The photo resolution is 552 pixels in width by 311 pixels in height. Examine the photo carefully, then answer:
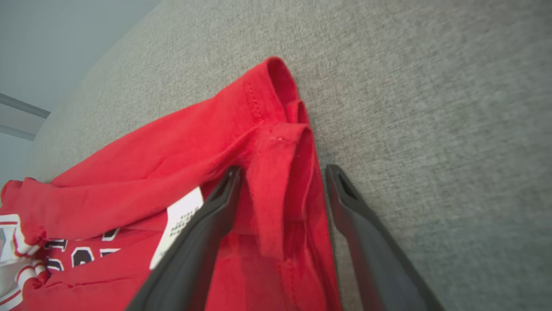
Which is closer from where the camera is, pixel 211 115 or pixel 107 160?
pixel 211 115

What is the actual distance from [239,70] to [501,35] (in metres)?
0.122

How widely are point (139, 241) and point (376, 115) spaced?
15.7 centimetres

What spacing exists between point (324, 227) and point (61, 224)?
0.217 meters

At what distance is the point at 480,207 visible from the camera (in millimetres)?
67

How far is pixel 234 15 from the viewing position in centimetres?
15.2

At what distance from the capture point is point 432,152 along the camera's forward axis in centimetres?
7.6

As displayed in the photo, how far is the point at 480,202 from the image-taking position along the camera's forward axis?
0.067 m

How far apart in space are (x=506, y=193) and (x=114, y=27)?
0.813 m

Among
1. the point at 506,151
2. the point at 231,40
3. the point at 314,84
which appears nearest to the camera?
the point at 506,151

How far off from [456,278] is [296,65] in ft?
0.359

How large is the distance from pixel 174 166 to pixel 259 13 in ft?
0.371

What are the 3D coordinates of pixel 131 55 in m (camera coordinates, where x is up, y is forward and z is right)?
(0.111, 0.235, -0.164)

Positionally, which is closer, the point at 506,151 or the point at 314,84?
the point at 506,151

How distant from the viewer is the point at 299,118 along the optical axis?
102mm

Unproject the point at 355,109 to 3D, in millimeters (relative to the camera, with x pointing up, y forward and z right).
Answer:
(19, 93, 35)

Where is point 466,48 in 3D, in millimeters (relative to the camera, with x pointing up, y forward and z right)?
(40, 78, 73)

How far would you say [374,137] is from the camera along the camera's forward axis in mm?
86

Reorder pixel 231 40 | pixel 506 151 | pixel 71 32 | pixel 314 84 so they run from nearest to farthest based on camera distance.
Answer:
pixel 506 151
pixel 314 84
pixel 231 40
pixel 71 32

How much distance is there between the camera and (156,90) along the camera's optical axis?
17.4cm

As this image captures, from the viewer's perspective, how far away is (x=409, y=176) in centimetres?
7.8

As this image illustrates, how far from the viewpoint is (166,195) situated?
12.2cm
